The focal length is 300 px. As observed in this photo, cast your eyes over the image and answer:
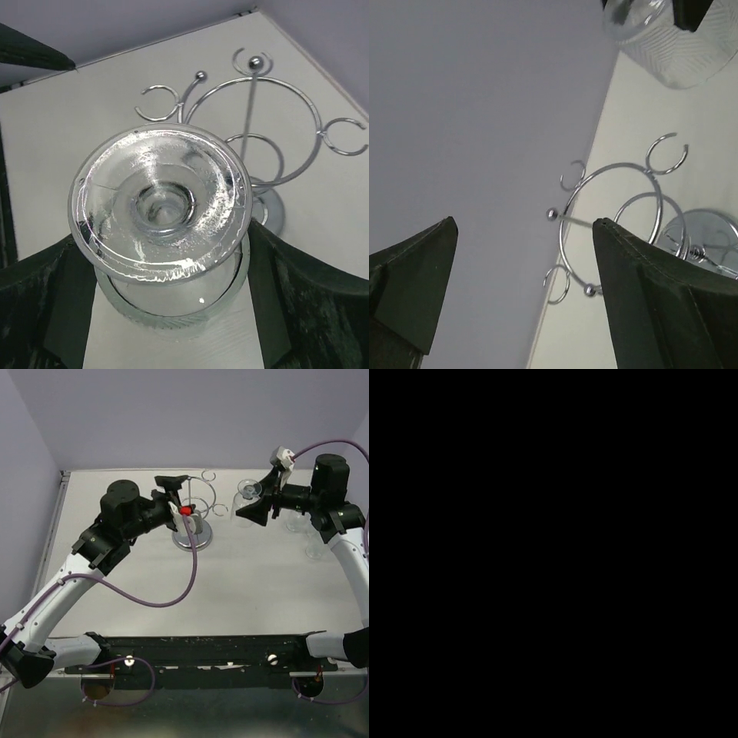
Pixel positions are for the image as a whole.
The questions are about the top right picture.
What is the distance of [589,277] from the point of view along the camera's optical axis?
2.116 ft

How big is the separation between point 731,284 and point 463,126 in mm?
584

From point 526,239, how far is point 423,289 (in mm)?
588

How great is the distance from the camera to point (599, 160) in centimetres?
74.4

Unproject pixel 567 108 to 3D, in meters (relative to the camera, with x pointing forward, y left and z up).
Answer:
(0.741, -0.034, 0.185)

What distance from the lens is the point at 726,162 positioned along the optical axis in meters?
0.501

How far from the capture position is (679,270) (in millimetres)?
87

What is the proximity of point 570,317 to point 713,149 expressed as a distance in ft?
1.427

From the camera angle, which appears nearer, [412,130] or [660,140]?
[412,130]

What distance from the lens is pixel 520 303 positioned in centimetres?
69.4

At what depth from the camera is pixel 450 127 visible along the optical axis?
0.579 m

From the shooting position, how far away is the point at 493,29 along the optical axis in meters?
0.620

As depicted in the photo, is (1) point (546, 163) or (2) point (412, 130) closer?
(2) point (412, 130)

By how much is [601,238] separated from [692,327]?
7.3 centimetres

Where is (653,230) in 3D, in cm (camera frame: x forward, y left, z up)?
(55.7, -18.0, -8.3)

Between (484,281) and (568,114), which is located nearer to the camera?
(484,281)

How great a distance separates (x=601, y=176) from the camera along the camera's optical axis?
71.9 centimetres
